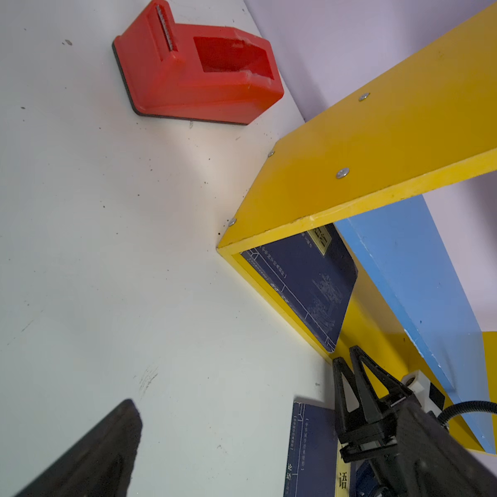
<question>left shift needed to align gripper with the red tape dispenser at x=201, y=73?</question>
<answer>Yes</answer>
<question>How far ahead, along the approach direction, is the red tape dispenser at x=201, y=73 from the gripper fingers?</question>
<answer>22.4 cm</answer>
